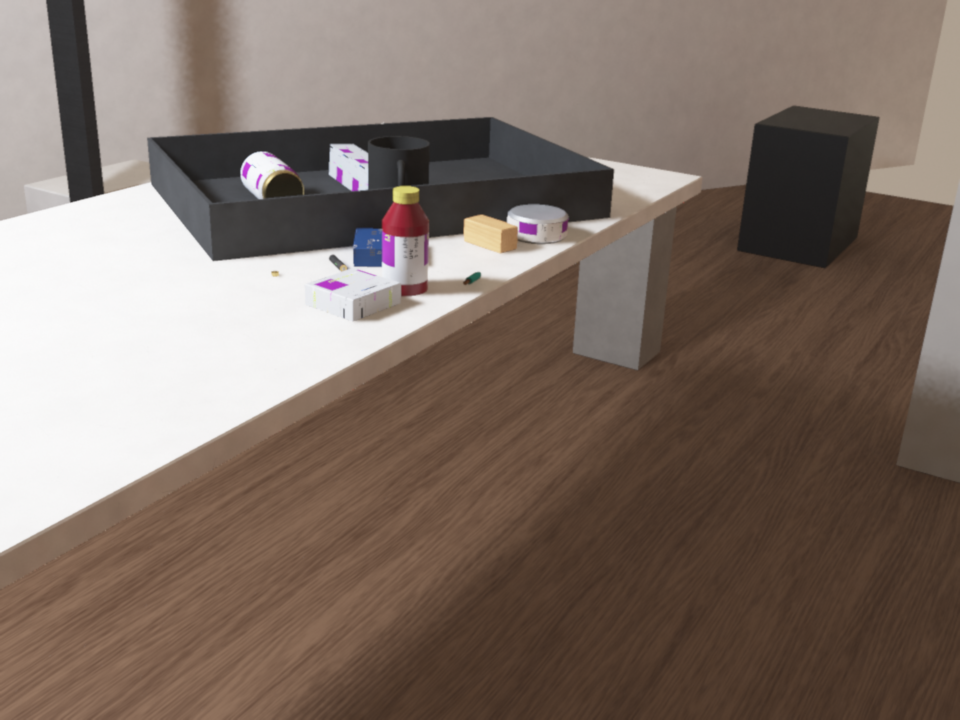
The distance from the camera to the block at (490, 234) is 1.45 meters.
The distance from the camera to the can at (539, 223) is 1.48 meters.
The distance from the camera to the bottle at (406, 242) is 1.26 meters.
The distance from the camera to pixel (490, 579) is 2.33 meters.
